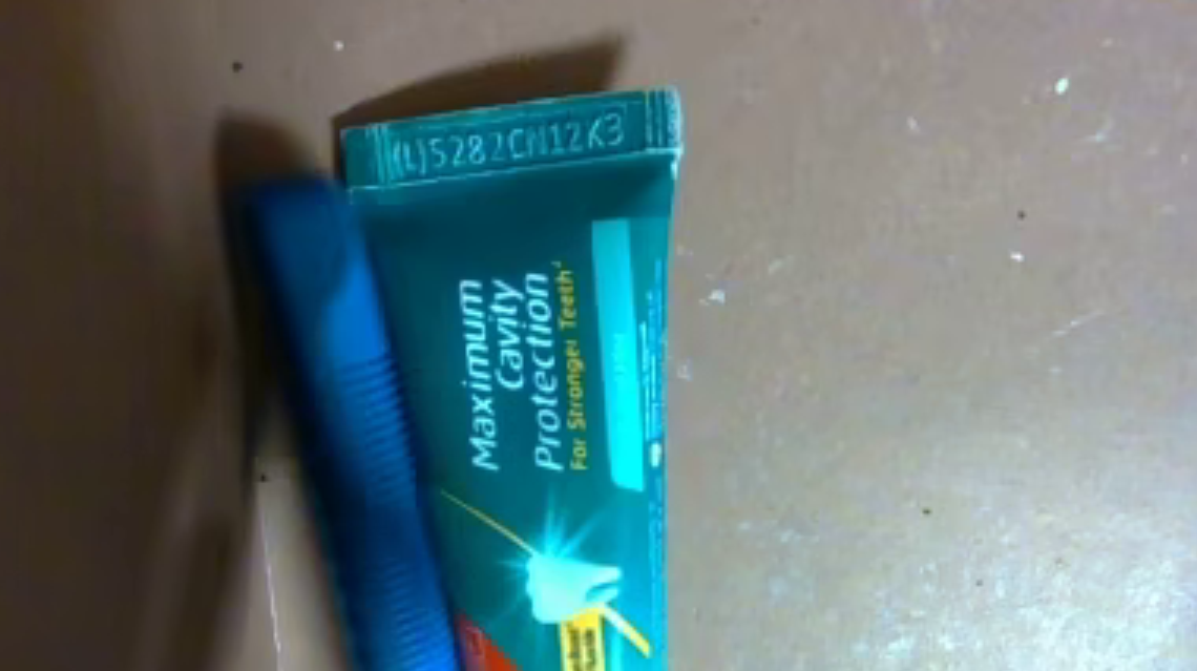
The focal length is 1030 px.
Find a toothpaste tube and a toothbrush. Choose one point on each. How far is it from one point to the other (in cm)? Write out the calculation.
Toothpaste tube: pixel (511, 196), depth ≈ 10.6 cm
Toothbrush: pixel (303, 234), depth ≈ 10.8 cm
Gap across the image ≈ 2.2 cm
Depth gap = 10.8 - 10.6 = 0.2 cm
Distance = sqrt(gap across the image^2 + depth gap^2) = sqrt(2.2^2 + 0.2^2) = 2.2 cm
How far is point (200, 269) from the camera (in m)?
0.111
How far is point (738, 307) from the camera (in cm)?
11.7
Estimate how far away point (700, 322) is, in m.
0.118
